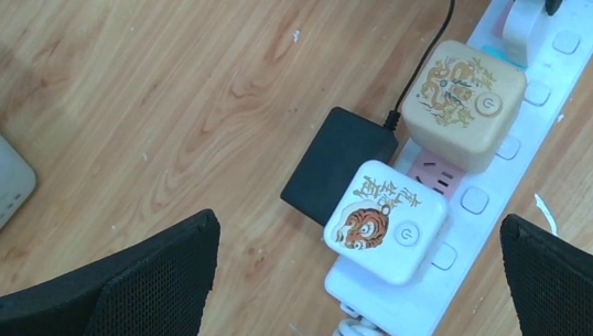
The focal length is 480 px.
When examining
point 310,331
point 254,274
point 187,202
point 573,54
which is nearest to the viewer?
point 573,54

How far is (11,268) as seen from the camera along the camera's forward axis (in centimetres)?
44.9

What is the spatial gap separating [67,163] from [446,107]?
1.140 ft

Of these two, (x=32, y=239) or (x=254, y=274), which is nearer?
(x=254, y=274)

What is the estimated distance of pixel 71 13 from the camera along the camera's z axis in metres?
0.49

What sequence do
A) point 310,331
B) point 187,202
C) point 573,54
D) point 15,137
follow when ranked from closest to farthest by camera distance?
point 573,54
point 310,331
point 187,202
point 15,137

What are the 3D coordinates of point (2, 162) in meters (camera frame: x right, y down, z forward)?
(-0.231, -0.005, 0.409)

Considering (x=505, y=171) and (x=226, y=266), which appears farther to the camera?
(x=226, y=266)

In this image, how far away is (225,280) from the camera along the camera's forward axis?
38.1 centimetres

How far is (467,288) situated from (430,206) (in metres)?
0.10

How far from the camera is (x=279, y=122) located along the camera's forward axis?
15.44 inches

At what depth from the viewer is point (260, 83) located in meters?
0.41

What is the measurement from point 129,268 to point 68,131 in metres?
0.40

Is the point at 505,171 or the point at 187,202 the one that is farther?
the point at 187,202

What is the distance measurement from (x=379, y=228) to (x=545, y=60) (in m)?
0.17

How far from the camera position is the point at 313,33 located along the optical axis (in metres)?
0.40

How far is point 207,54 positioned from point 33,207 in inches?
8.17

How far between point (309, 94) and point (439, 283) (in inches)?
7.12

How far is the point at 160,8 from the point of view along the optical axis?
456 millimetres

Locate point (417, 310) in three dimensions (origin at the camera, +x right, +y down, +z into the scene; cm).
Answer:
(7.8, 9.2, 30.0)

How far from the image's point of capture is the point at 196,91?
424mm

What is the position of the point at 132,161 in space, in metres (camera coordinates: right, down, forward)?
(-0.139, -0.006, 0.431)

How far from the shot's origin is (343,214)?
26.8cm
